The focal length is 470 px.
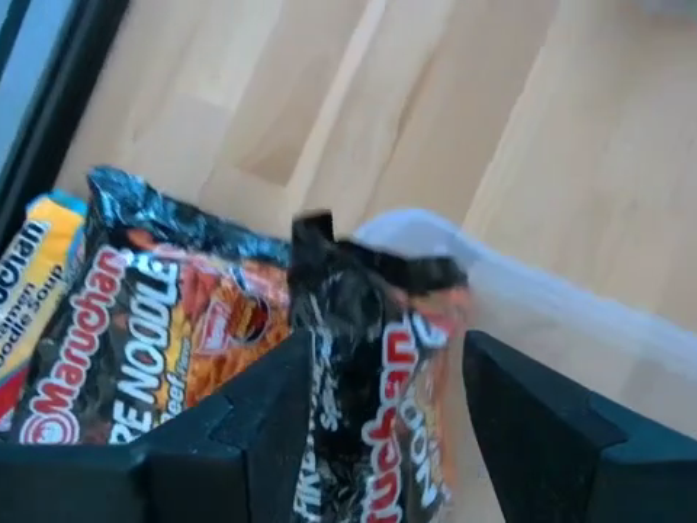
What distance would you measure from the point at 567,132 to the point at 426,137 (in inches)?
2.62

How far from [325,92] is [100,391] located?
0.184 m

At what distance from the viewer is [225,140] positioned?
0.867ft

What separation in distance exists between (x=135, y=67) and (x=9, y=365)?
18.2cm

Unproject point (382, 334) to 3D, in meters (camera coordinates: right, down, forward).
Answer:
(0.009, 0.018, 0.118)

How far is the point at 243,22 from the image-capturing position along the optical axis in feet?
0.885

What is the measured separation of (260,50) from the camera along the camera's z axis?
0.870ft

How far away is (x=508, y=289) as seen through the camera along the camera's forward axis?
8.81 inches

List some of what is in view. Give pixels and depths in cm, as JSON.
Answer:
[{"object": "dark maroon noodle packet", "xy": [368, 365], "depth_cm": 11.8}]

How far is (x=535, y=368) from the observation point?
3.31 inches

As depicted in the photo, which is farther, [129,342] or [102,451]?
[129,342]

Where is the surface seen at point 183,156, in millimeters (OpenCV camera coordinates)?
(-95, -60, 269)

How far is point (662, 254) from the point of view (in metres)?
0.211

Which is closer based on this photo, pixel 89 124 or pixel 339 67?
pixel 339 67

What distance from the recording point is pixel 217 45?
10.70 inches

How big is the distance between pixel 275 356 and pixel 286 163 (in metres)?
0.182

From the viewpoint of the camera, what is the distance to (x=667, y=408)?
0.204 meters
